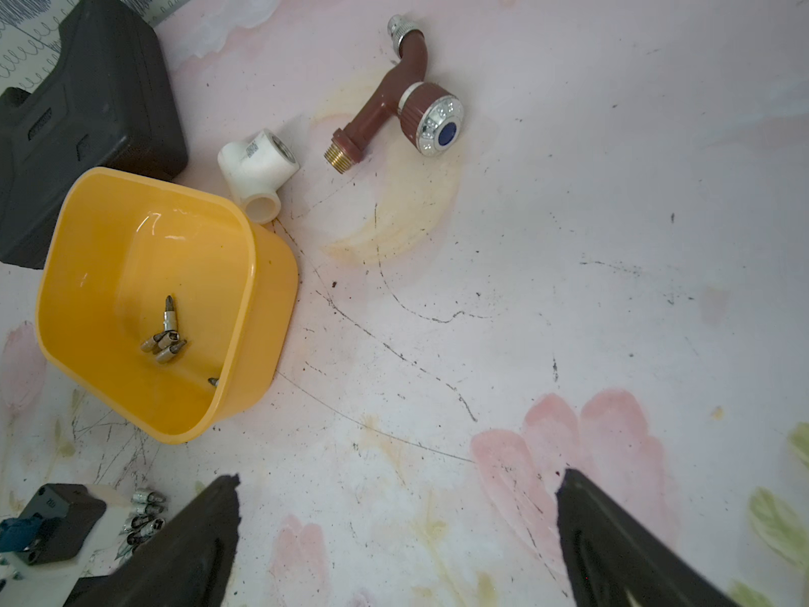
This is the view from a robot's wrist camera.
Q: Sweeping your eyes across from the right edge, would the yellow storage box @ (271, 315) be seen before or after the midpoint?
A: after
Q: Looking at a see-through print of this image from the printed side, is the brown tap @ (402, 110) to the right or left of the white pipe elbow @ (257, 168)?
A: right
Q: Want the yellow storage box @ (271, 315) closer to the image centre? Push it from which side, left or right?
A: left
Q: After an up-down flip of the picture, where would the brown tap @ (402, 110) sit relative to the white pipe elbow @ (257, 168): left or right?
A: right
